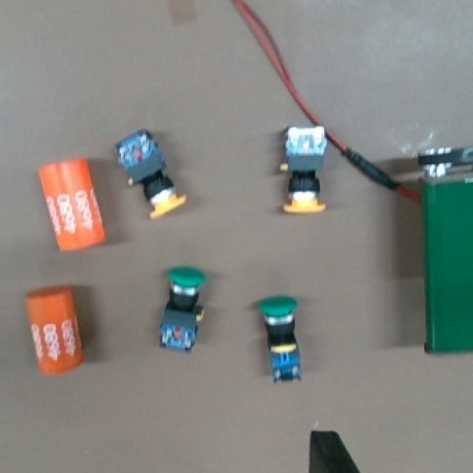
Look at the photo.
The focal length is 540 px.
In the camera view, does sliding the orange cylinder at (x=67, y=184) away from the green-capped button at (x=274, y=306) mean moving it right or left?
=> left
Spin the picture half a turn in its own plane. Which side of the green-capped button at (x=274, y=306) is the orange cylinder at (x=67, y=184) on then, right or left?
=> right
